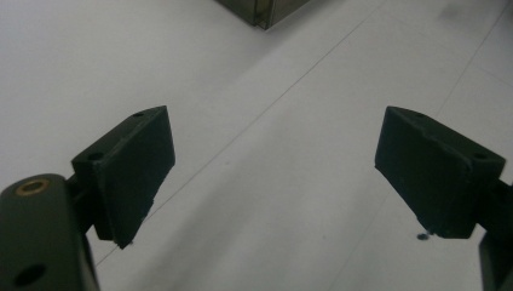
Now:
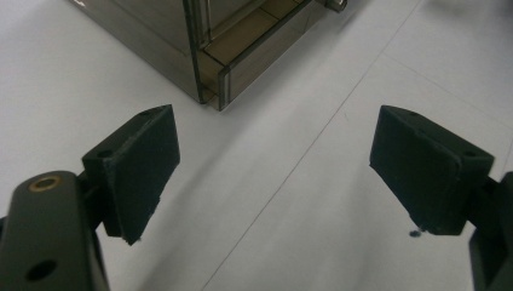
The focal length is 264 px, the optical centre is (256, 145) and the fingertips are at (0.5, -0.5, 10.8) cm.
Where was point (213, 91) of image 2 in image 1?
[262, 18]
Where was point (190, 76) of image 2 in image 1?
[248, 8]
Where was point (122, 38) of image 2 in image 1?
out of view
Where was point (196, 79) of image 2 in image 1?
[254, 9]
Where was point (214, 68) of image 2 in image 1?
[267, 2]
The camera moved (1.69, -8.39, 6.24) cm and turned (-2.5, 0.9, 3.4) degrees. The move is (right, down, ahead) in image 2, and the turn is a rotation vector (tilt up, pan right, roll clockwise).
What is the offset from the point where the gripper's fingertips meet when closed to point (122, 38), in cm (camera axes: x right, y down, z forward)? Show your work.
In image 1: out of view, so can't triangulate
Depth ≈ 14.8 cm
Right of the camera = (x - centre x) · depth / focal length = (122 - 256) · 14.8 / 264 = -7.5 cm
Down from the camera = (y - centre y) · depth / focal length = (38 - 145) · 14.8 / 264 = -6.0 cm
From the fingertips = (right, down, depth) - fingertips = (-7.5, -6.0, 14.8) - (0.5, -0.5, 10.8) = (-8.0, -5.5, 4.0) cm
Would closing now pinch that exact spot? no
